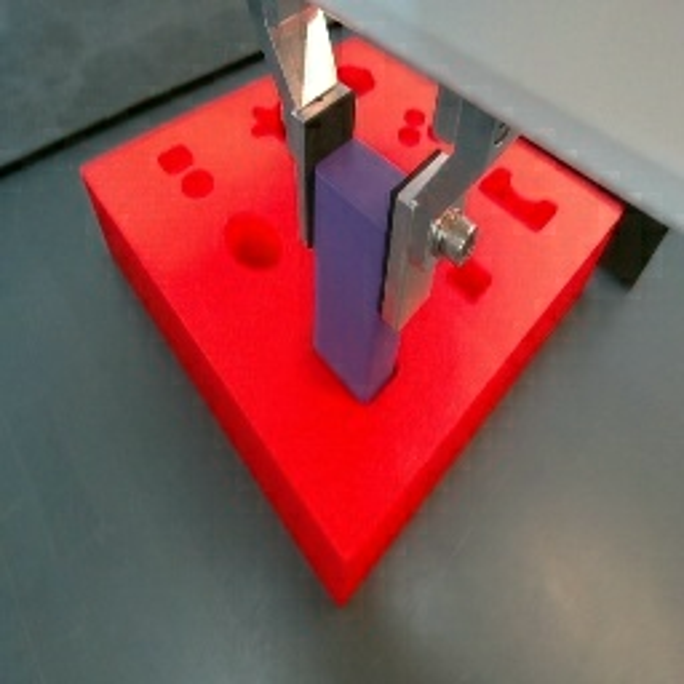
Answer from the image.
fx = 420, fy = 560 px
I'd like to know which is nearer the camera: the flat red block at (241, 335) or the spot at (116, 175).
The flat red block at (241, 335).
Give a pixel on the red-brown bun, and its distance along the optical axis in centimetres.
No red-brown bun visible.
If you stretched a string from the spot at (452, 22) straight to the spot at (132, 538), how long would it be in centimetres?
19.8 cm.
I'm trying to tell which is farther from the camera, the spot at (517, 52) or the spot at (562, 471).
The spot at (562, 471).
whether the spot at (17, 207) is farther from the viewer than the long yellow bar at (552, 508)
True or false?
Long yellow bar not found.
